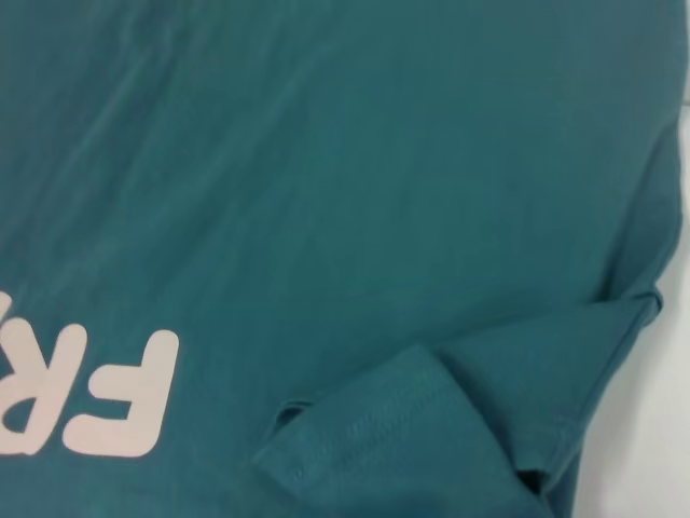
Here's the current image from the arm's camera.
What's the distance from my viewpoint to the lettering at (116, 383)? 0.241 metres
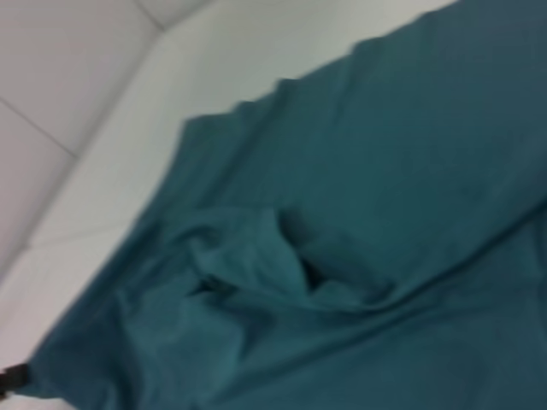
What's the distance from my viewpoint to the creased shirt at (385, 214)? 0.395 metres
